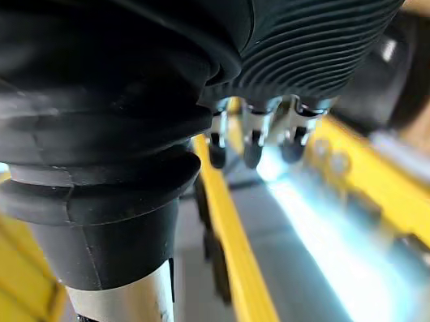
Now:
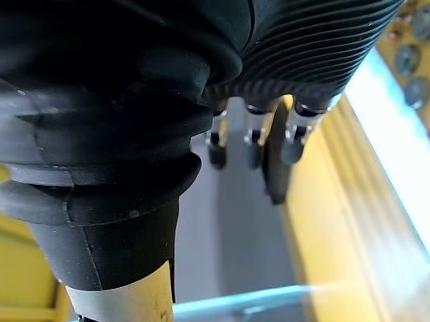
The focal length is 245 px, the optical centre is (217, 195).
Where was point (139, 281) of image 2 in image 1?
on the gripper
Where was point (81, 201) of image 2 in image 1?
on the gripper
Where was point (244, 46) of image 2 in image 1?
on the gripper
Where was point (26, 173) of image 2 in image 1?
on the gripper
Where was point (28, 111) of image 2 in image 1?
on the gripper
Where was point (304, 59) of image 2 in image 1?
on the gripper
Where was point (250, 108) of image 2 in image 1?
on the gripper
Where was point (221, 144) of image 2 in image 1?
on the gripper
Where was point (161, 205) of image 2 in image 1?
on the gripper
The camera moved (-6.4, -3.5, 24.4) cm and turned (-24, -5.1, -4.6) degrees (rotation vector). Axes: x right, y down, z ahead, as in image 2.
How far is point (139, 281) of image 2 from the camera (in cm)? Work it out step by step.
Same point in image 1: it moves with the camera, so can't triangulate
Depth by eye ≈ 8.4 cm
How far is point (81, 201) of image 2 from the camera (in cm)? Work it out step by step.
Same point in image 1: it moves with the camera, so can't triangulate
Depth by eye ≈ 6.0 cm
